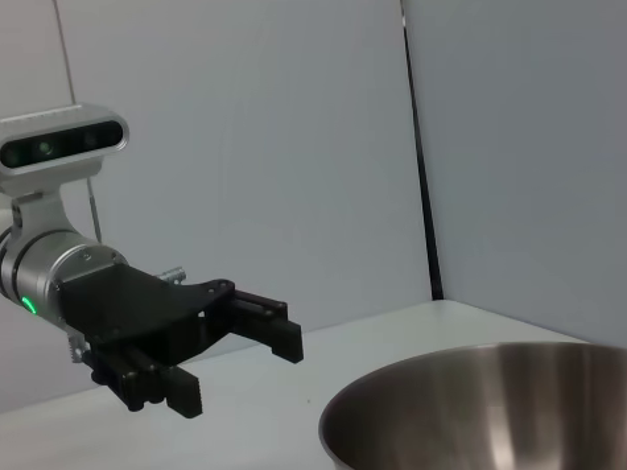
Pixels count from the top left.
> Which is nearer in depth, point (551,34) or point (207,131)?
point (551,34)
> Which is nearer in depth, point (625,196) or point (617,417)?
point (617,417)
> Which is nearer in depth, point (502,103) or point (21,469)?
point (21,469)
